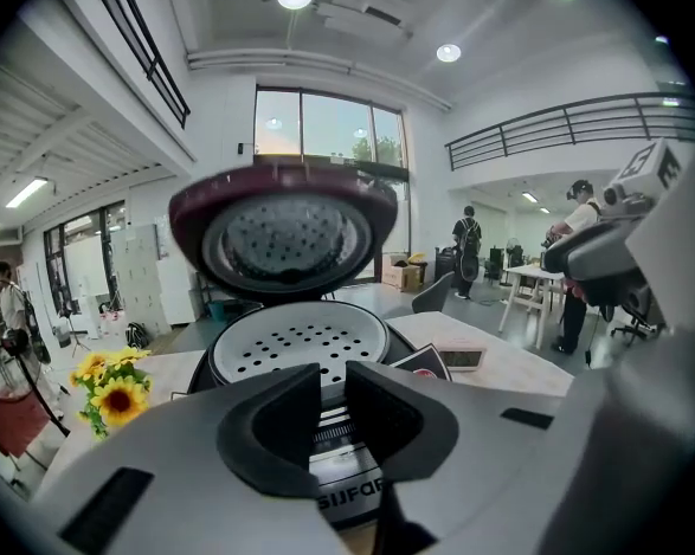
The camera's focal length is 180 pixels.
Point (x=477, y=308) is farther from the camera than the pot at (x=303, y=340) by 2.34 metres.
From the pot at (x=303, y=340) to point (x=375, y=140) it is 4.81 metres.
Comparing point (x=352, y=346) with point (x=383, y=133), the nearer to the camera is point (x=352, y=346).
Point (x=383, y=133) and point (x=477, y=308) are 4.34 metres apart.
A string stretched from point (x=456, y=331) to point (x=352, y=346) would measure 0.52 metres.
